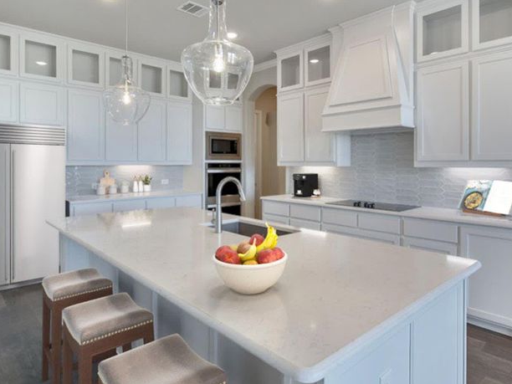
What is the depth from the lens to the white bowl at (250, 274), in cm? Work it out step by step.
Edge pixels: (214, 264), (287, 260)
Real size parallel to the image plane ≈ 24.1 cm
Size in pixels = √((287 - 214)² + (264 - 260)²) = 73 px
Focal length ≈ 350 px
Depth = focal length · real size / size in pixels = 350 · 24.1 / 73 = 115.5 cm
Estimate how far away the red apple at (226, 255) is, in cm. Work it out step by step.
Edge pixels: (214, 253), (241, 260)
Real size parallel to the image plane ≈ 9.5 cm
Size in pixels = √((241 - 214)² + (260 - 253)²) = 28 px
Depth = focal length · real size / size in pixels = 350 · 9.5 / 28 = 118.8 cm
